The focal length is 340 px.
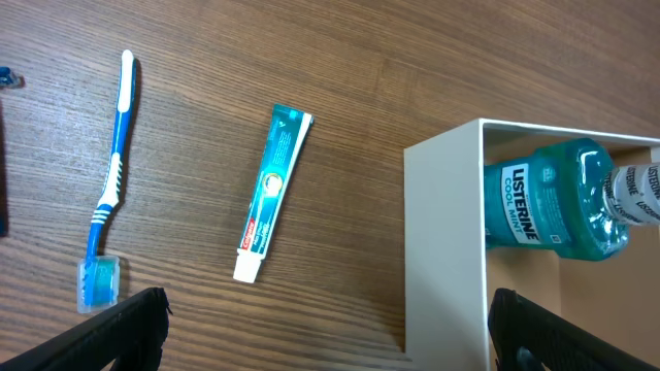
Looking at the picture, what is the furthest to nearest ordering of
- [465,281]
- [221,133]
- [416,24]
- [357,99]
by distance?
[416,24]
[357,99]
[221,133]
[465,281]

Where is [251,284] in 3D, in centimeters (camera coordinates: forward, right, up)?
(26.2, -6.2, -7.7)

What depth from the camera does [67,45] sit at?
0.798 feet

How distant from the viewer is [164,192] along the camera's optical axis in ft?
0.82

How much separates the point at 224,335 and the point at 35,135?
0.20m

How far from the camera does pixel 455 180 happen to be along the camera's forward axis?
228 millimetres

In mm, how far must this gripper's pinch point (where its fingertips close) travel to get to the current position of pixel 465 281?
151

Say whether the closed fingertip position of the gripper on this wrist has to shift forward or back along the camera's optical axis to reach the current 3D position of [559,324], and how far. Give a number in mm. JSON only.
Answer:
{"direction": "back", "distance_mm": 25}

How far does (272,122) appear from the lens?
0.27 m

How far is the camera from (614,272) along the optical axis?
0.29 m

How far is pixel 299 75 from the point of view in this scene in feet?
0.96

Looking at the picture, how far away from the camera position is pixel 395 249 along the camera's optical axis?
0.982ft

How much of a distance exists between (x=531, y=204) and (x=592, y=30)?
33.9 cm

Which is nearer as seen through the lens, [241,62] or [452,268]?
[452,268]

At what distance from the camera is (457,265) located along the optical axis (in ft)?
0.73

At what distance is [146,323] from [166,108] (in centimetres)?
21.3

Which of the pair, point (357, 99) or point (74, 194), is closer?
point (74, 194)

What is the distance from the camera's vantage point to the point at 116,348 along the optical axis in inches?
2.89

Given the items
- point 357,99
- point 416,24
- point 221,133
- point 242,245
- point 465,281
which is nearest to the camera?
point 465,281

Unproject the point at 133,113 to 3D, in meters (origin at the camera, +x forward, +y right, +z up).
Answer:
(0.251, -0.149, 0.055)

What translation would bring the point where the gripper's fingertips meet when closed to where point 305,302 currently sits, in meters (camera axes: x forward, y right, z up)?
(0.177, -0.019, -0.061)

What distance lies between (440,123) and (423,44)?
81 mm

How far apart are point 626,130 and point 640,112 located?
0.125ft

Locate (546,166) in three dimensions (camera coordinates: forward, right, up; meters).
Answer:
(0.206, 0.133, 0.012)

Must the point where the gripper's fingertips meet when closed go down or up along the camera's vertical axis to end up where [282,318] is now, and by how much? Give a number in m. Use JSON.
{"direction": "down", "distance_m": 0.072}

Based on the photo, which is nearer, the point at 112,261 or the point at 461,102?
the point at 112,261

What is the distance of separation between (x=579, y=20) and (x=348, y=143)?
1.134 feet
